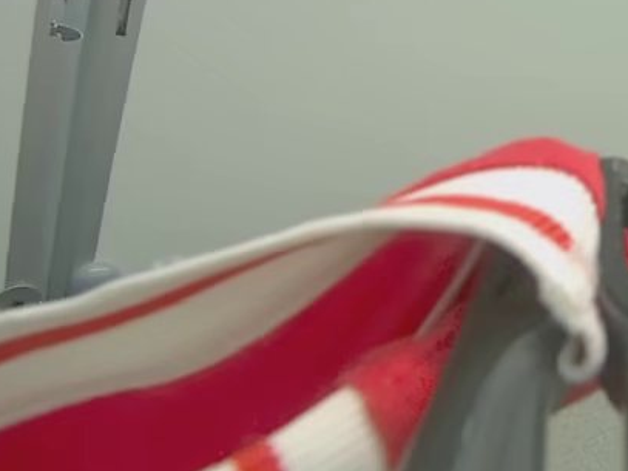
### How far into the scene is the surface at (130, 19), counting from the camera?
I'd say 60.0 centimeters.

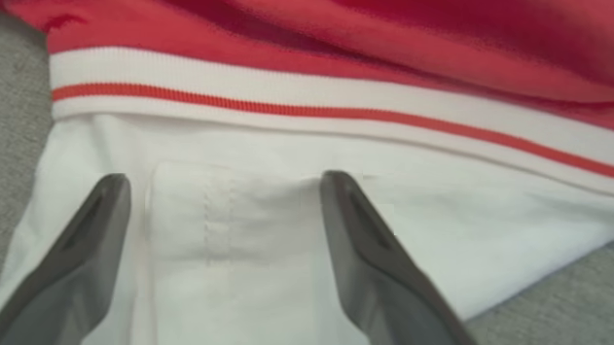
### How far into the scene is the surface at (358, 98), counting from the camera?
I'd say 12.6 centimeters.

